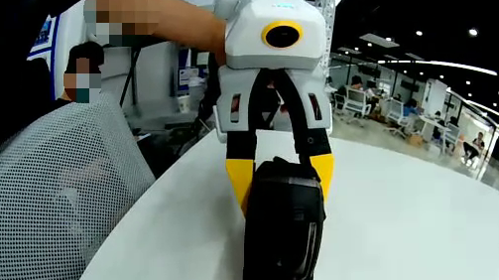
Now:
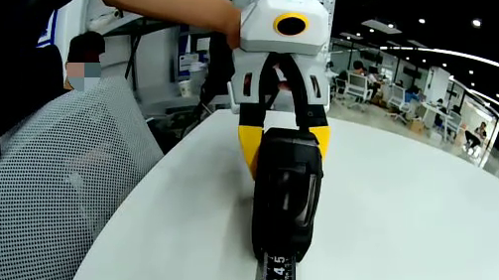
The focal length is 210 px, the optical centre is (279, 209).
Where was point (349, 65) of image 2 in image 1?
[348, 80]
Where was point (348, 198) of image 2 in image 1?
[350, 226]
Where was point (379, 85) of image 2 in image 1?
[377, 100]
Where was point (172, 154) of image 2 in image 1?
[165, 177]
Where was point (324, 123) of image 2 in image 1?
[327, 150]
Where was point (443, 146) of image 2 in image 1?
[442, 159]
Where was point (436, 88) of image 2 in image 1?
[434, 101]
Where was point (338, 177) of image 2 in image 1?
[341, 199]
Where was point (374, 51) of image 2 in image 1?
[372, 65]
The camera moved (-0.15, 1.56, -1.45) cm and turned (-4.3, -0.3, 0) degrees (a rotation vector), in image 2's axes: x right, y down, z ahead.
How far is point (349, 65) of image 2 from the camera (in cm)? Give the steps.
Same point in image 1: (348, 80)
Lens distortion: too large to triangulate
Depth by eye ≈ 428.5 cm
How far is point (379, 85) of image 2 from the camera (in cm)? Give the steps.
Same point in image 1: (377, 100)
Lens distortion: too large to triangulate
Depth by eye ≈ 389.1 cm
